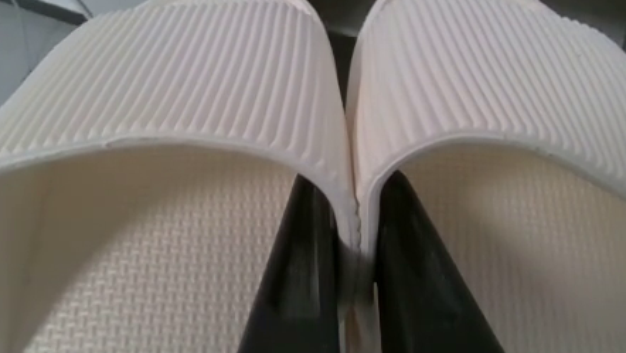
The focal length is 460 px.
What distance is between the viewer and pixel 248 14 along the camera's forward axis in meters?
0.14

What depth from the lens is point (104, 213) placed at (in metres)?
0.14

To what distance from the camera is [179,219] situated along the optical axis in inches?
5.57

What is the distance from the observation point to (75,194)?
13.9cm

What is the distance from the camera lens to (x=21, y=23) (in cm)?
147.5

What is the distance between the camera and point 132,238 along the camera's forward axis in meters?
0.14

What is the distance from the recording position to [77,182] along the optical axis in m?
0.14

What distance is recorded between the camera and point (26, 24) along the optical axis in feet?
4.83

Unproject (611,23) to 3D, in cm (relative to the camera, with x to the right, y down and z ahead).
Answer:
(30.6, -15.7, 48.0)

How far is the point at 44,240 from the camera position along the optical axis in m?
0.13
